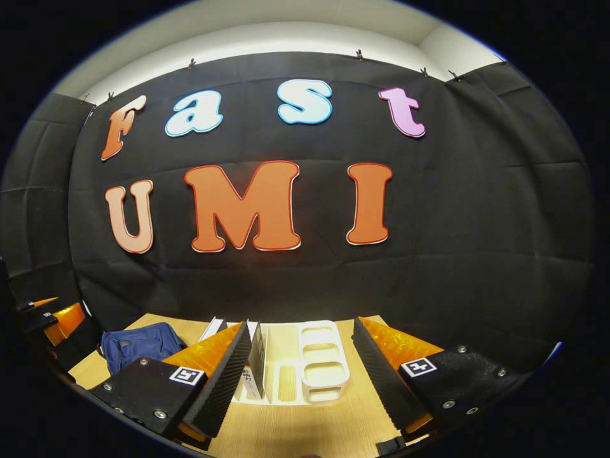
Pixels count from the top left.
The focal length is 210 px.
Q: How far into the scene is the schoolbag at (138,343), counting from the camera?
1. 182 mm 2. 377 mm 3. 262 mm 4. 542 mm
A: 2
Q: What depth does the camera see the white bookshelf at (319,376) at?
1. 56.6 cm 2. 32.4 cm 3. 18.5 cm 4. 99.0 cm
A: 2
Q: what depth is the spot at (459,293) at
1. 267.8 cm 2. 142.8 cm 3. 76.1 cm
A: 3
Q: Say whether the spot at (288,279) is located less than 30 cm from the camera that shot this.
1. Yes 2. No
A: 2
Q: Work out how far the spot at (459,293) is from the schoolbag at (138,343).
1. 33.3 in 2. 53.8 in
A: 2
